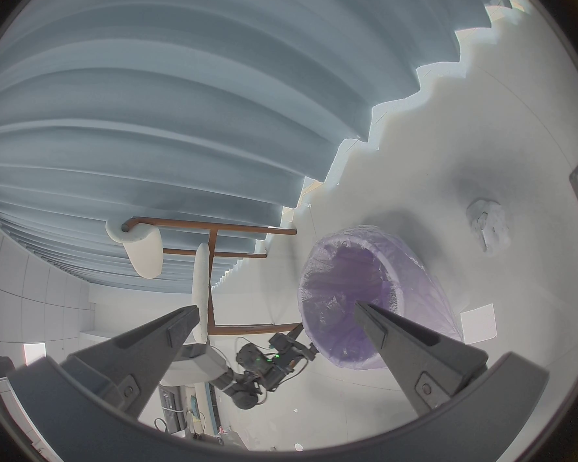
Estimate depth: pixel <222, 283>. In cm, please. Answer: 209 centimeters
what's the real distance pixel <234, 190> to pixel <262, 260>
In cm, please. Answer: 60 centimeters
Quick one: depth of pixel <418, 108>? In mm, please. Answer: 349 millimeters
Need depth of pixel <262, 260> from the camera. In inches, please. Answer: 44 inches
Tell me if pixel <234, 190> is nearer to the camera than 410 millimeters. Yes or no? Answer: no
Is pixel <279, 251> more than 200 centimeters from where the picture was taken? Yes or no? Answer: no
